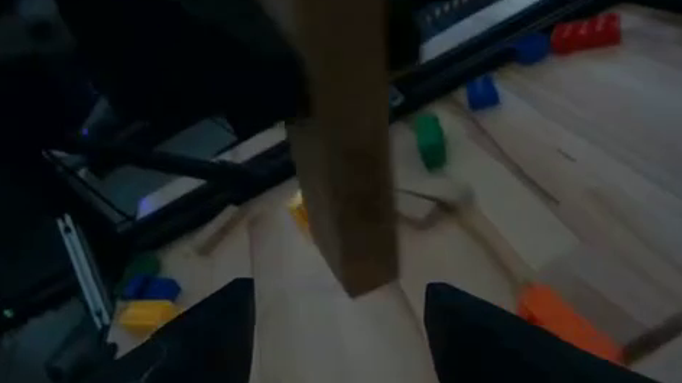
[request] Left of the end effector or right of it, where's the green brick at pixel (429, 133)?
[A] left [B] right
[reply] B
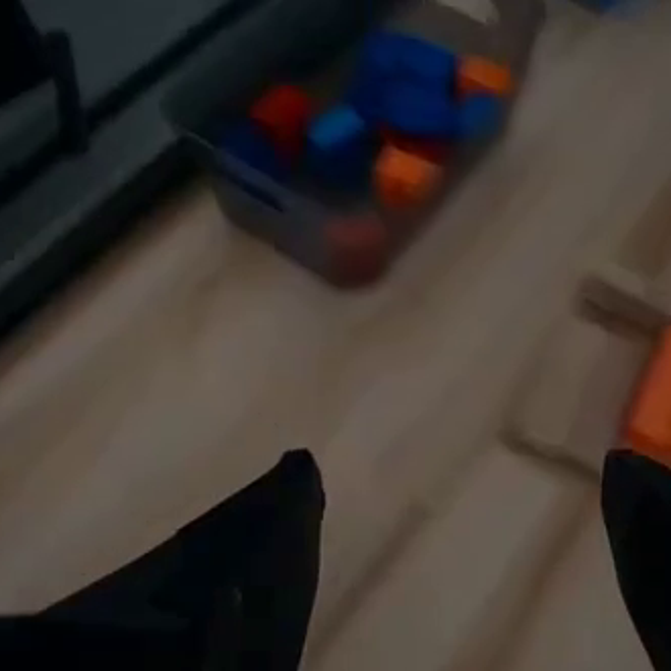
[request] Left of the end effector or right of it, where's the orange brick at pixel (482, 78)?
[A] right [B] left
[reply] A
